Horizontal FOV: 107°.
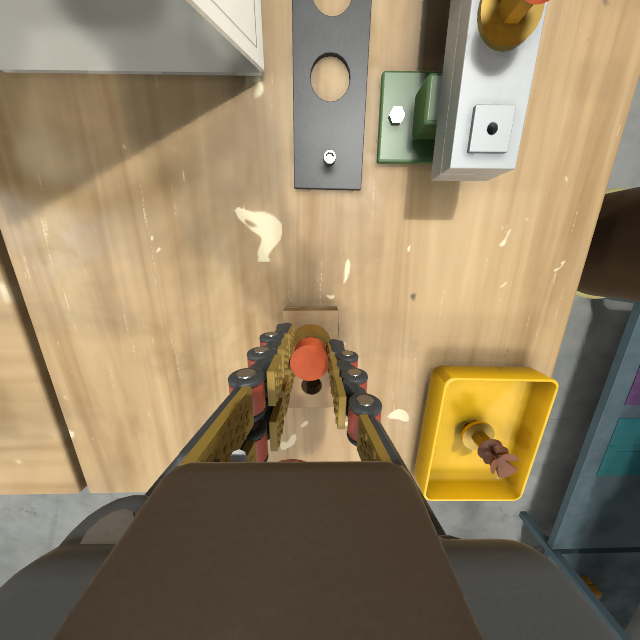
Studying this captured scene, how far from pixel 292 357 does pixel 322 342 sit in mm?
29

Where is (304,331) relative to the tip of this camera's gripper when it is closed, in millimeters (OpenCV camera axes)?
(-6, -20, 29)

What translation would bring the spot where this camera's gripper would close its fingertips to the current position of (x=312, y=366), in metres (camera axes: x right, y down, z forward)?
(0.002, 0.004, 0.003)

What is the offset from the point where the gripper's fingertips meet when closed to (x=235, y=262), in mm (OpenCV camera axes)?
(-70, -81, 48)

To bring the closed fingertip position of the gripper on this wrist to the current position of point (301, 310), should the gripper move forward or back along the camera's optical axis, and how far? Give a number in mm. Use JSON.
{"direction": "forward", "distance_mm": 43}

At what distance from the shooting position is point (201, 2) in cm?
12.9

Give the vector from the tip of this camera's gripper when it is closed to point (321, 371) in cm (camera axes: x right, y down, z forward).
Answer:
(0.8, 0.7, 0.0)

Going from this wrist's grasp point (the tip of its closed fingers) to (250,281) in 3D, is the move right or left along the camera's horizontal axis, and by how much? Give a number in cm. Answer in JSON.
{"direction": "left", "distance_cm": 5.8}

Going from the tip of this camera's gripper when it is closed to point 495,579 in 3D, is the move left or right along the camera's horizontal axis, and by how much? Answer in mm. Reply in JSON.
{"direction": "right", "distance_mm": 33}

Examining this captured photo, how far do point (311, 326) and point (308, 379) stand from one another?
0.046m

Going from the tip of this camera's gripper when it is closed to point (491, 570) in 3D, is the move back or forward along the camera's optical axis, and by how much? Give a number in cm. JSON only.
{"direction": "back", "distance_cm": 13.0}

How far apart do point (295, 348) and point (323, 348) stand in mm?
23

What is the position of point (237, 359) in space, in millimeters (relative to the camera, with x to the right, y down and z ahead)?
(-84, 40, 239)

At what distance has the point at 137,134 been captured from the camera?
18.6 cm

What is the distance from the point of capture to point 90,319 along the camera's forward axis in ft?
0.739

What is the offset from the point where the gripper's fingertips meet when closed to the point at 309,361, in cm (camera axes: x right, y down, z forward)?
(-0.1, 0.1, 0.3)

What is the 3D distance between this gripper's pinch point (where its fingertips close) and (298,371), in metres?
0.011

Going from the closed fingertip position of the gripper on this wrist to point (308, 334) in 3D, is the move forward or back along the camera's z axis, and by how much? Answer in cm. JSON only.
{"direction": "forward", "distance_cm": 3.0}

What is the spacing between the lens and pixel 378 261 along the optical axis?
0.709ft

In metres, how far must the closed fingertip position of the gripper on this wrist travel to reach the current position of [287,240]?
0.111
